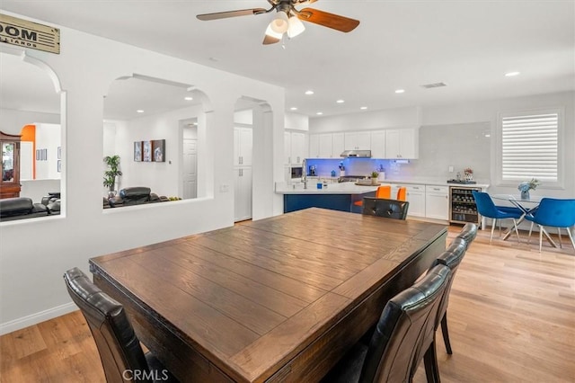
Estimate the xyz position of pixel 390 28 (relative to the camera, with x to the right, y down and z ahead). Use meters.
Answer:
(0.94, -1.50, 2.77)

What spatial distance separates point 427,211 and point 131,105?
684 cm

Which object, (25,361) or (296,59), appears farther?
(296,59)

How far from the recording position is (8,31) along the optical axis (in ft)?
7.83

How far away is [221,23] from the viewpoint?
106 inches

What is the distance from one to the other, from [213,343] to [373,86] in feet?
15.9

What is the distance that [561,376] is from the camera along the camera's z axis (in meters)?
1.97

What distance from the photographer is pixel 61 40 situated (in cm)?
266

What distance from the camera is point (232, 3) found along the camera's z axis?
7.75 ft

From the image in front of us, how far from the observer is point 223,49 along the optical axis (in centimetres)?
329

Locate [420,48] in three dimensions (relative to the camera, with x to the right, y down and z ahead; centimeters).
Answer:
(144, -154, 326)

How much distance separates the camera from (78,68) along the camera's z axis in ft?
9.02

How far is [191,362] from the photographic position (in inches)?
37.3

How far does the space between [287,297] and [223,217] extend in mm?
3065

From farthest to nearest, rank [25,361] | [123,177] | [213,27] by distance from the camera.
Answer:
[123,177] → [213,27] → [25,361]

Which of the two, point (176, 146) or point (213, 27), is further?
point (176, 146)

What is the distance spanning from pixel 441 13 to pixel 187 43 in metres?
2.39

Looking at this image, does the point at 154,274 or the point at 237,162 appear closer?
the point at 154,274

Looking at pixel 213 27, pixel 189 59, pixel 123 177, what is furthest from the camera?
pixel 123 177

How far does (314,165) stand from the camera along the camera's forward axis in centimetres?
898

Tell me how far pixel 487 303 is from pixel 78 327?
3.76m

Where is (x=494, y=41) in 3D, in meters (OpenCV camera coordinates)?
(2.10, -1.52, 3.07)

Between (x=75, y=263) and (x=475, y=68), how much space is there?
16.8 feet
